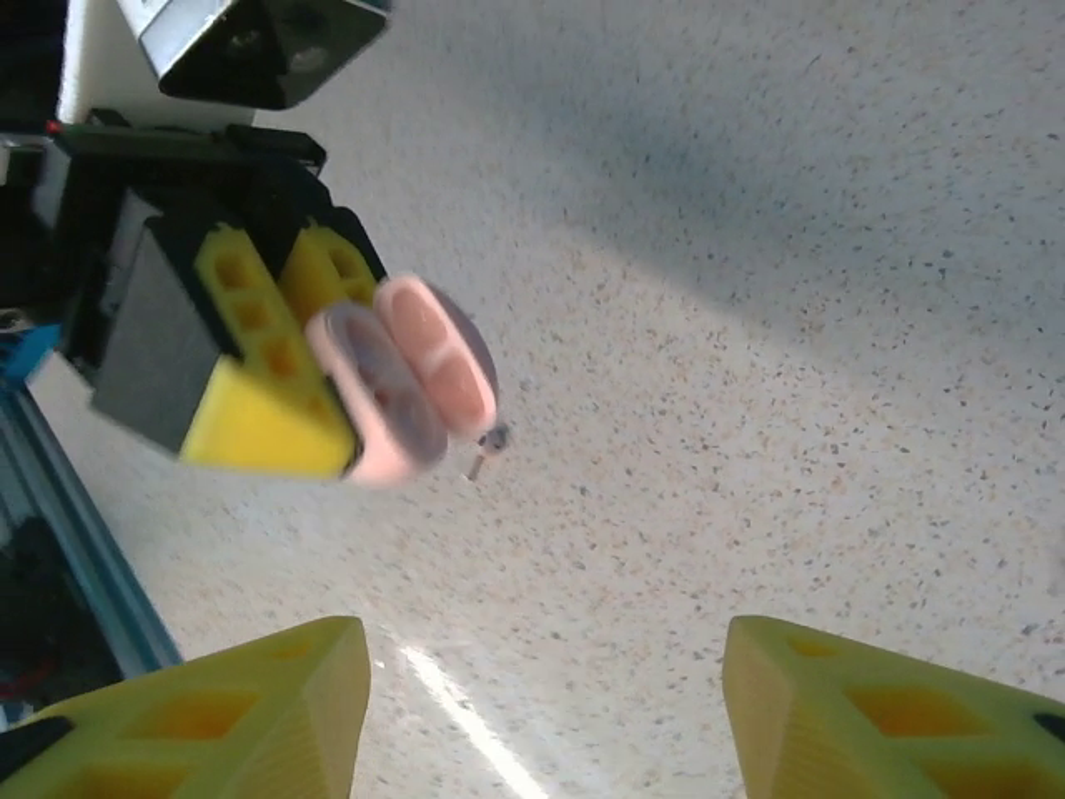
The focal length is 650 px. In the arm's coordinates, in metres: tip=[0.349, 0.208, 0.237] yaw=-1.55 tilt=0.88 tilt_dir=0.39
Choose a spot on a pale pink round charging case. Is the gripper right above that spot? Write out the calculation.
Pale pink round charging case: pixel (408, 365)
Spot straight below the gripper: (749, 639)
Gap right in the image ≈ -0.060 m
Gap up in the image ≈ 0.072 m
Image right, in the arm's axes = (cos(yaw), sin(yaw)) = (cos(-1.55), sin(-1.55)) = (0.021, -1.000)
Image up, in the arm's axes = (-sin(yaw), cos(yaw)) = (1.000, 0.021)
Move = gap right × image right + gap up × image up = -0.060 × (0.021, -1.000) + 0.072 × (1.000, 0.021) = (0.071, 0.062) m
Goal = tip + move = (0.349, 0.208) + (0.071, 0.062) = (0.420, 0.270) m
Distance to move = √(0.071² + 0.062²) = 0.094 m
Lined up (within 0.02 m)? 0.094 ≥ 0.02, so no
